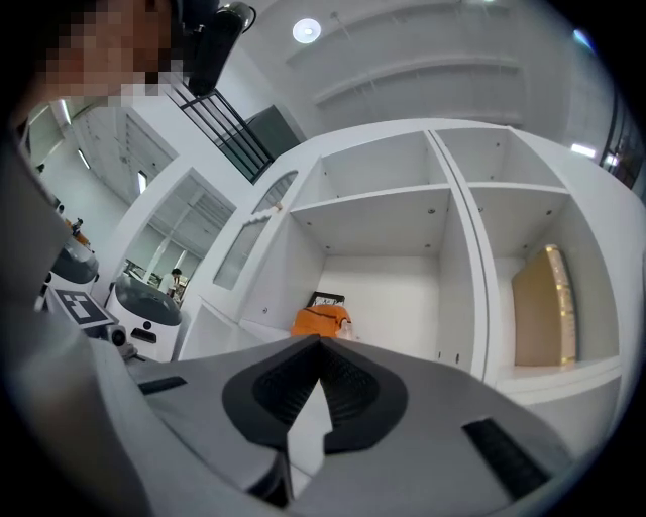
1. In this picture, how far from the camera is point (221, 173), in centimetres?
148.2 cm
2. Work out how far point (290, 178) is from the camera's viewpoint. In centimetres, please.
53.7 cm
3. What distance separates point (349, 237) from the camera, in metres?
0.425 m
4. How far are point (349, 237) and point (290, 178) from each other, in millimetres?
338 mm
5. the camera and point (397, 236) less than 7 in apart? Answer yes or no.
no
